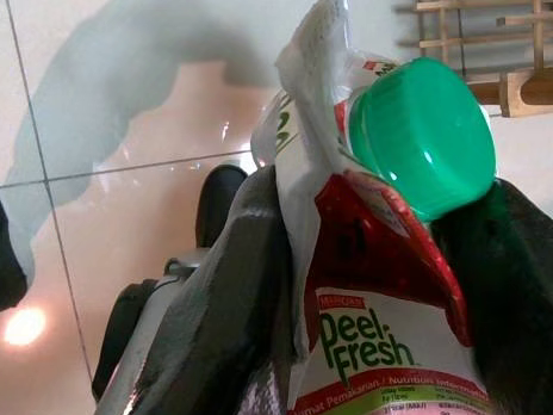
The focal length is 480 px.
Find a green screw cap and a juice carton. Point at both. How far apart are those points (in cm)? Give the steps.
Green screw cap: pixel (420, 136), depth ≈ 7.1 cm
Juice carton: pixel (362, 353), depth ≈ 8.8 cm
Offset in the image plane ≈ 4.0 cm
Depth offset = 8.8 - 7.1 = 1.7 cm
Straight-line distance = √(offset in the image plane² + depth offset²) = √(4.0² + 1.7²) = 4.3 cm
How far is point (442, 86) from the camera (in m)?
0.078
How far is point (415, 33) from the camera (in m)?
0.645
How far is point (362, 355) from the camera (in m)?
0.088
